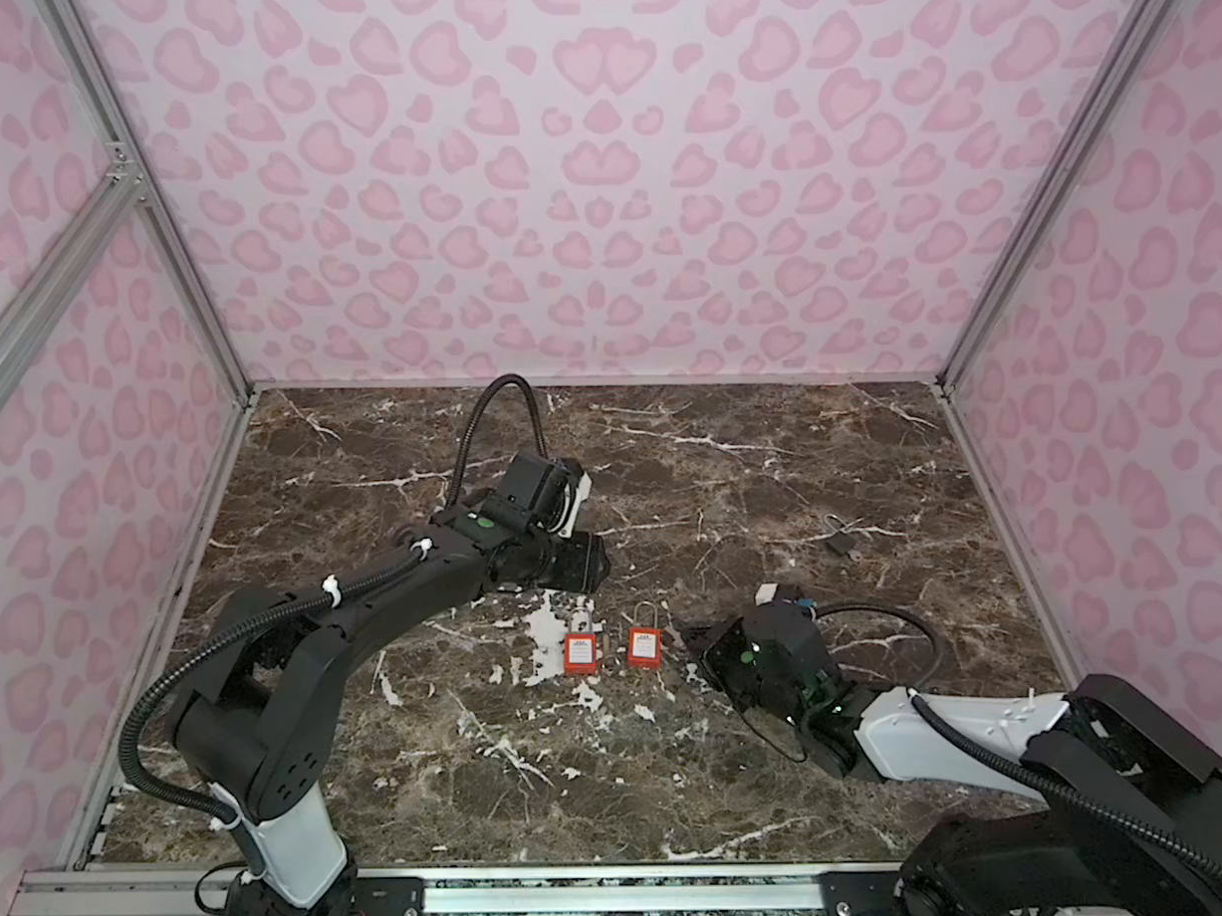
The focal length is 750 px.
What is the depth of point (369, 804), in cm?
82.2
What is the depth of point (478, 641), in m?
0.944
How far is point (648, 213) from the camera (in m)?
1.038
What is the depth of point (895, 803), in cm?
81.9
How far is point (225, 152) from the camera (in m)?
0.961
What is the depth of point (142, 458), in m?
1.009
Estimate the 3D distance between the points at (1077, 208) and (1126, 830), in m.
0.839
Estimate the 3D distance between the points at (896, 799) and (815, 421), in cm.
56.1
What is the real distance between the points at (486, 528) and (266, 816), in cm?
28.1
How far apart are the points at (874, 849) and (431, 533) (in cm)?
58.7
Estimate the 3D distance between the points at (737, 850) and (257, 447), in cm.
86.0
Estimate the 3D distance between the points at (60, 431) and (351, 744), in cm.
49.0
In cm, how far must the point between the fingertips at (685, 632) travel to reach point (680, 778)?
16.2
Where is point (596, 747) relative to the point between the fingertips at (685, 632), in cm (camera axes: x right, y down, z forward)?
-11.1, 12.1, -4.4
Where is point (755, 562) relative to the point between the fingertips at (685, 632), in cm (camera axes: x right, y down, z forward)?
11.4, -6.8, 11.1
